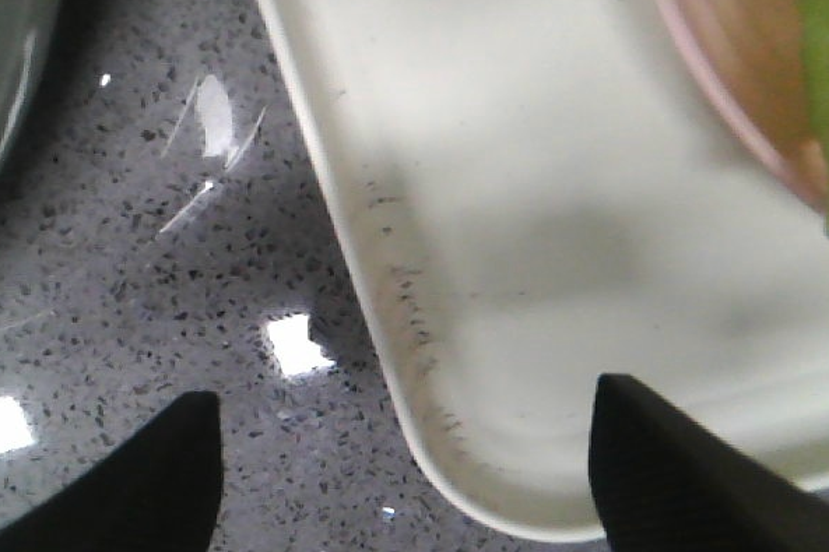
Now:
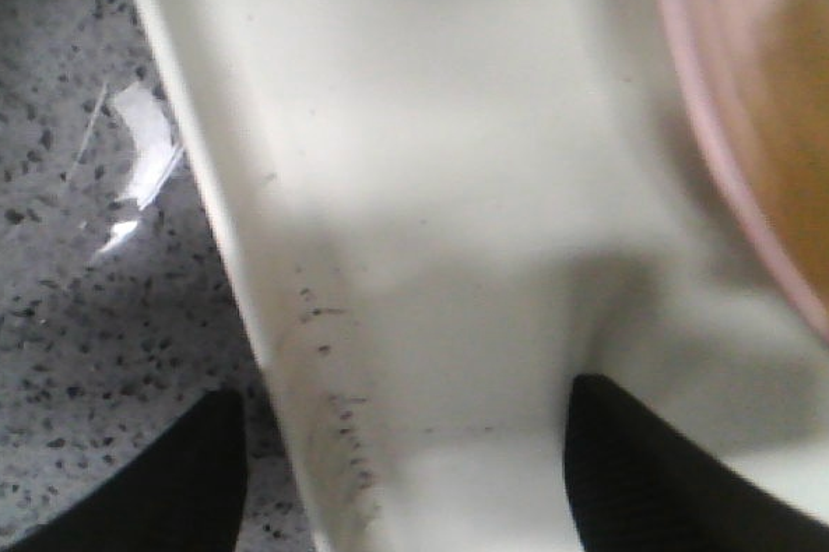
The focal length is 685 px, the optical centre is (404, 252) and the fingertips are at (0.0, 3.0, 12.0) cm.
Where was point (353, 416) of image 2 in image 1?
[411, 285]
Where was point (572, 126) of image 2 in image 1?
[580, 41]
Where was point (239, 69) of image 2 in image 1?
[317, 7]
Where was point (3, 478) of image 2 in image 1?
[140, 346]
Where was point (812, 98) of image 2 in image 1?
[770, 2]
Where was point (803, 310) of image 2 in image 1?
[767, 166]
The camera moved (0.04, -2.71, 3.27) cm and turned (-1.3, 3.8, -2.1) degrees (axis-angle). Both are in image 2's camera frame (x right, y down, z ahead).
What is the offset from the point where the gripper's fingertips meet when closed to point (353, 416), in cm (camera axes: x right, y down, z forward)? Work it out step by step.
Match in image 1: (411, 285)
Lens distortion: small
With the camera's turn undone = (411, 285) rotated by (1.3, -3.8, 2.1) degrees = (365, 269)
Disparity in y = 269 - 416 = -147 px
Pixels from centre = 269 - 252 = 17 px
Depth = (focal length * move down - pixels from centre * move ahead) / disparity = (685 * (-2.71) - 17 * 3.27) / (-147) = (-1856.35 - 55.59) / (-147) = -1911.94 / (-147) = 13.0 cm
Right of the camera = (x - centre x) * depth / focal length = (353 - 404) * 13.0 / 685 = -1.0 cm
Down from the camera = (y - centre y) * depth / focal length = (416 - 252) * 13.0 / 685 = 3.1 cm
Offset = (right, down, depth) - fingertips = (-1.0, 3.1, 13.0) - (0.0, 3.0, 12.0) = (-1.0, 0.1, 1.0) cm
Between the fingers? maybe
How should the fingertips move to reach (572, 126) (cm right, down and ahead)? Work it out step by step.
Match in image 1: (580, 41)
Lens distortion: small
With the camera's turn undone = (580, 41) rotated by (1.3, -3.8, 2.1) degrees = (541, 33)
Disparity in y = 33 - 126 = -93 px
Pixels from centre = 33 - 252 = -219 px
Depth = (focal length * move down - pixels from centre * move ahead) / disparity = (685 * (-2.71) - (-219) * 3.27) / (-93) = (-1856.35 - (-716.13)) / (-93) = -1140.22 / (-93) = 12.3 cm
Right of the camera = (x - centre x) * depth / focal length = (572 - 404) * 12.3 / 685 = 3.0 cm
Down from the camera = (y - centre y) * depth / focal length = (126 - 252) * 12.3 / 685 = -2.3 cm
Offset = (right, down, depth) - fingertips = (3.0, -2.3, 12.3) - (0.0, 3.0, 12.0) = (3.0, -5.3, 0.3) cm
Between the fingers? no
